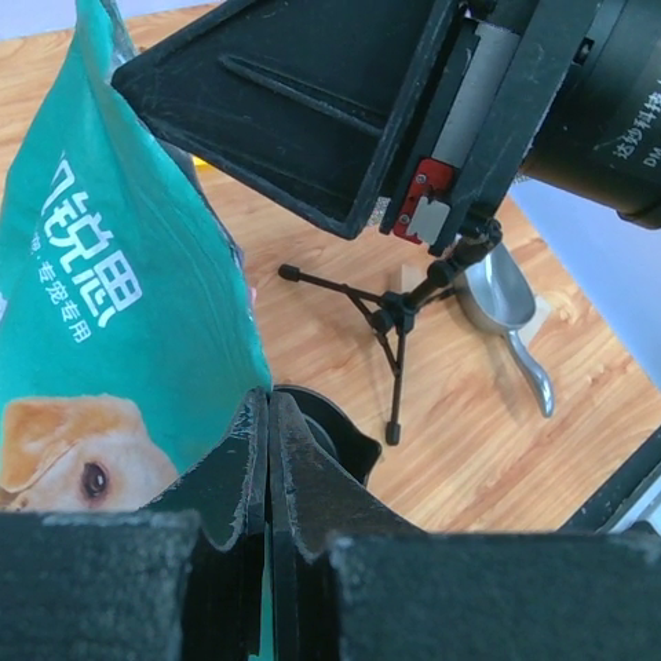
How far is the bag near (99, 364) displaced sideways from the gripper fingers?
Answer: 2.2 in to the left
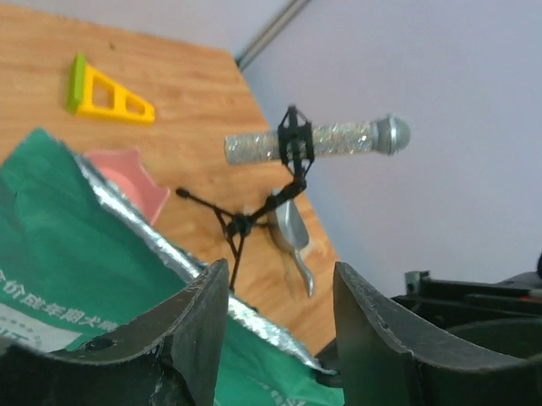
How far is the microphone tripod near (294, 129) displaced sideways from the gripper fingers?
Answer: 0.5 in to the right
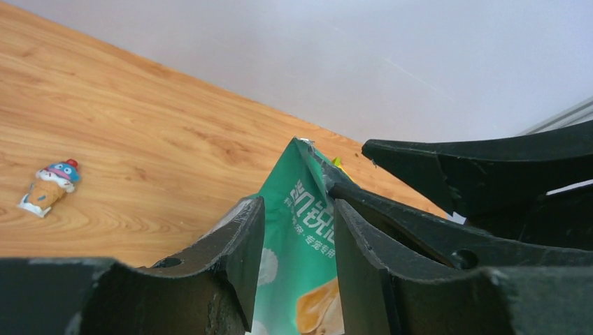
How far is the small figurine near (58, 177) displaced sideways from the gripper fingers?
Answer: 11.9 in to the left
